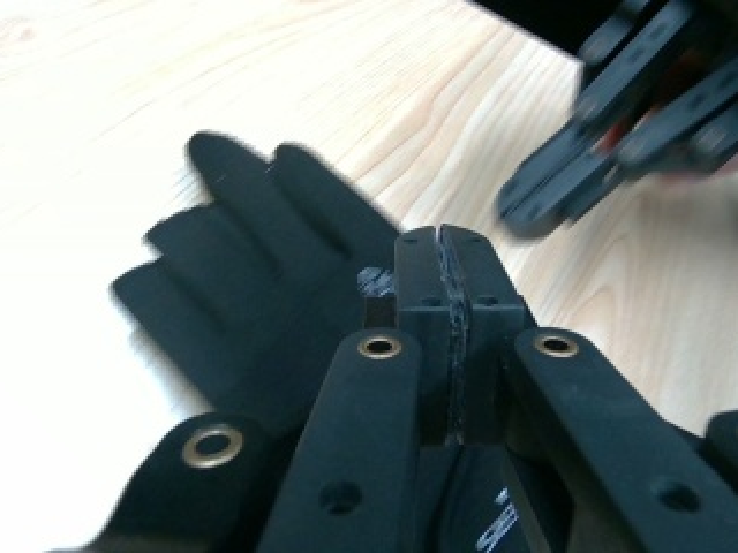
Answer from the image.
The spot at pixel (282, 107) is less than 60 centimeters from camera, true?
Yep
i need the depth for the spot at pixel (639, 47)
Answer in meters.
0.16 meters
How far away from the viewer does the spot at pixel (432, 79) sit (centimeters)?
30 centimeters
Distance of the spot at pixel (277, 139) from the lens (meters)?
0.24 meters
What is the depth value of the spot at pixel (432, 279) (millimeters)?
93 millimeters
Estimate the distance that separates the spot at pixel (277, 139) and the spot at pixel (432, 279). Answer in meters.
0.17 meters
